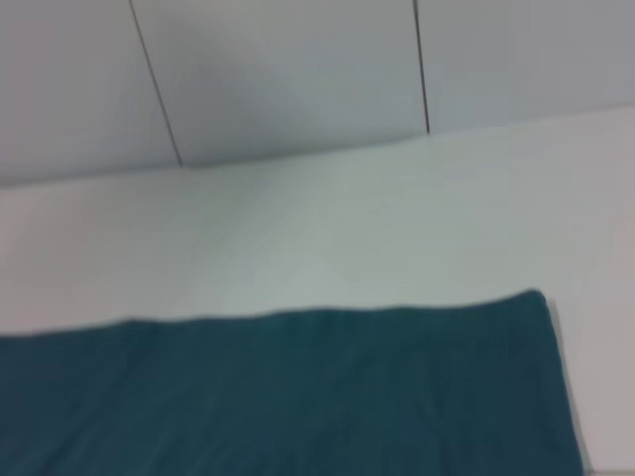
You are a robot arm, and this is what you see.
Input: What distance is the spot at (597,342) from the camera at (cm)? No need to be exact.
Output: The spot at (597,342) sits about 40 centimeters away.
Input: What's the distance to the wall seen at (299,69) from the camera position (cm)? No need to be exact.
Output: It's roughly 83 centimeters from the lens.
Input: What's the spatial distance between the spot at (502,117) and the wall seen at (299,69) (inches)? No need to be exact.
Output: They're about 11 inches apart.
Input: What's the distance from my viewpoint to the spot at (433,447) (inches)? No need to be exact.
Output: That's 14 inches.
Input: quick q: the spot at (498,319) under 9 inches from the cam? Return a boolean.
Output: false
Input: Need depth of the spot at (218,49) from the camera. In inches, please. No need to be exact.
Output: It's about 33 inches away.
